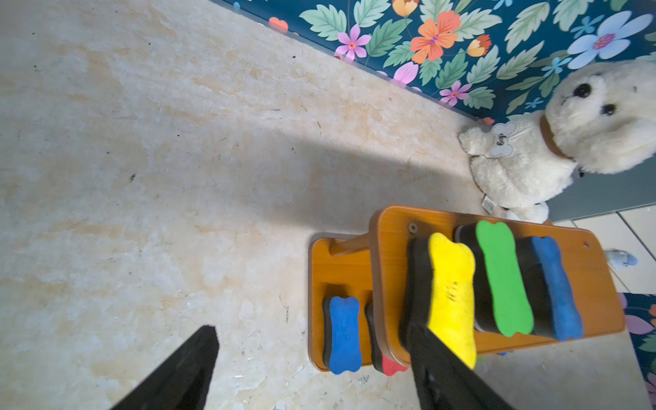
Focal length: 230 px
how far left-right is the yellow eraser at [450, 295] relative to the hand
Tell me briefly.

0.080 meters right, approximately.

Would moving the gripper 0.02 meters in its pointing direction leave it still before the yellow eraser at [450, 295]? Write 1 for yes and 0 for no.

1

